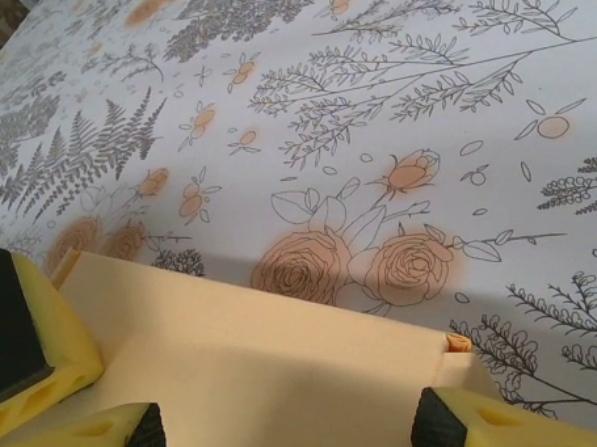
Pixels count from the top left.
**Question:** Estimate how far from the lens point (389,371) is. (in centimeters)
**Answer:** 10.2 centimeters

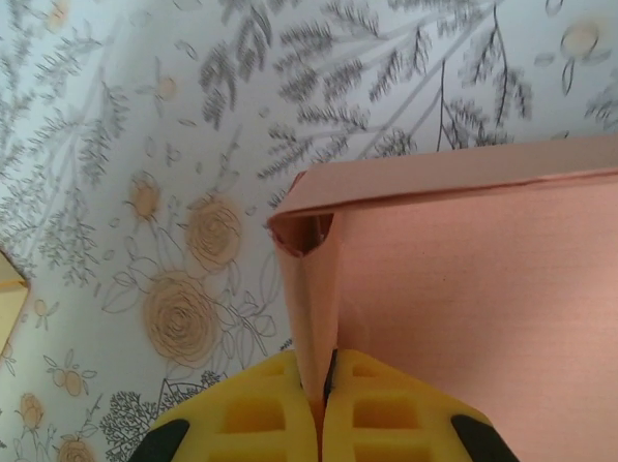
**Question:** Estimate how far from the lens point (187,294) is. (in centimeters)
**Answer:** 17.1 centimeters

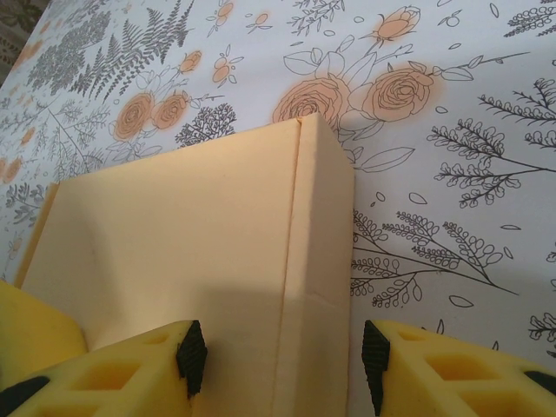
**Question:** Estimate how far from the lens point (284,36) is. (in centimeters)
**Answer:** 19.2 centimeters

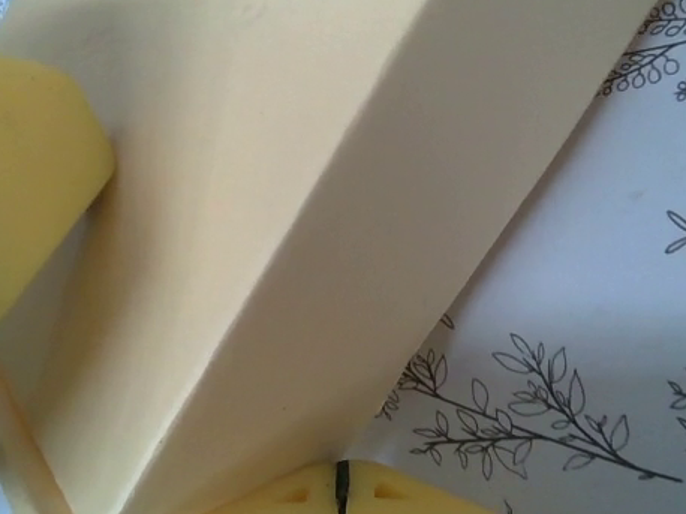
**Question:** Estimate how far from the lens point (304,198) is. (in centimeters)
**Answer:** 6.1 centimeters

